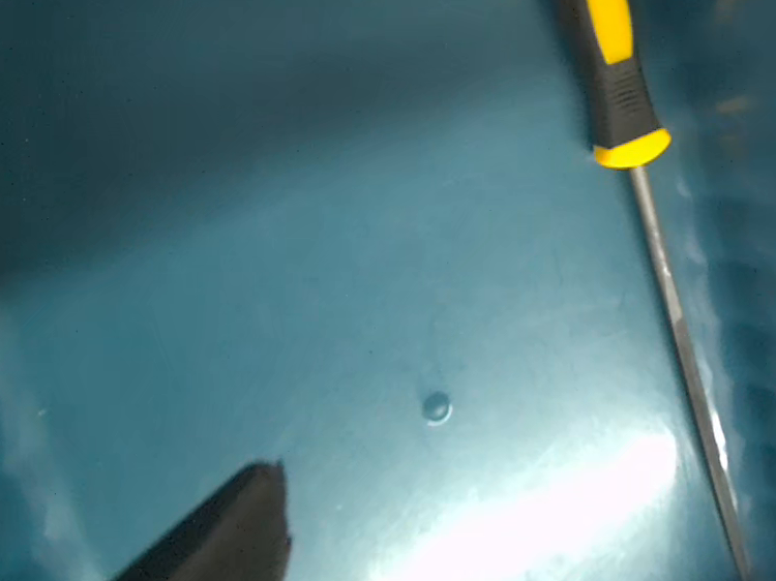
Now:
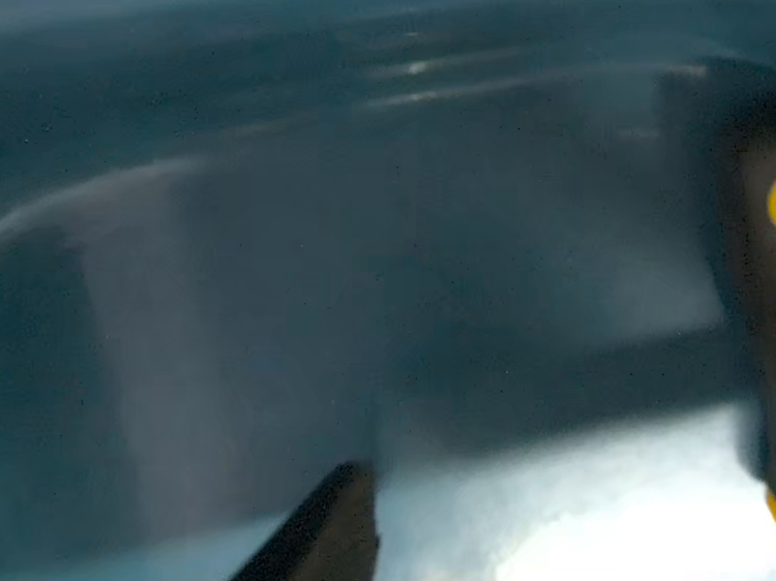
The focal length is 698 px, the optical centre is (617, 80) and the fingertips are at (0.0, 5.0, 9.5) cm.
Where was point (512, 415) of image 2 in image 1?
[406, 93]
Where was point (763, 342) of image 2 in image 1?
[576, 26]
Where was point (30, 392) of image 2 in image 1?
[29, 80]
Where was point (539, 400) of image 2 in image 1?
[424, 84]
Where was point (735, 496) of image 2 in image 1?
[567, 152]
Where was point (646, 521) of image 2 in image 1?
[506, 164]
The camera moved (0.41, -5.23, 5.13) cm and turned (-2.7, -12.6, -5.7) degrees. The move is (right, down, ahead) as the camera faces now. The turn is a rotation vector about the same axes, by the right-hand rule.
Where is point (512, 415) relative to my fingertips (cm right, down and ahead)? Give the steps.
Same point in image 1: (406, 93)
Lens distortion: small
Corrected for the turn = (406, 93) rotated by (2.7, 12.6, 5.7) degrees = (567, 47)
Disparity in y = 47 - 415 = -368 px
Pixels from centre = 47 - 80 = -33 px
Depth = (focal length * move down - pixels from centre * move ahead) / disparity = (698 * (-5.23) - (-33) * 5.13) / (-368) = (-3650.54 - (-169.29)) / (-368) = -3481.25 / (-368) = 9.5 cm
Right of the camera: about -1.4 cm
Down from the camera: about 4.2 cm
From the fingertips = (right, down, depth) - fingertips = (-1.4, 4.2, 9.5) - (0.0, 5.0, 9.5) = (-1.4, -0.8, 0.0) cm
Is that point where the fingertips would close? yes
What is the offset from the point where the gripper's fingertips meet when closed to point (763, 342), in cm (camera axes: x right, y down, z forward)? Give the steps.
Same point in image 1: (576, 26)
Lens distortion: small
Corrected for the turn = (576, 26) rotated by (2.7, 12.6, 5.7) degrees = (738, -4)
Disparity in y = -4 - 342 = -346 px
Pixels from centre = -4 - 80 = -84 px
Depth = (focal length * move down - pixels from centre * move ahead) / disparity = (698 * (-5.23) - (-84) * 5.13) / (-346) = (-3650.54 - (-430.92)) / (-346) = -3219.62 / (-346) = 9.3 cm
Right of the camera: about 1.9 cm
Down from the camera: about 3.3 cm
From the fingertips = (right, down, depth) - fingertips = (1.9, 3.3, 9.3) - (0.0, 5.0, 9.5) = (1.9, -1.7, -0.2) cm
Is that point where the fingertips would close? maybe
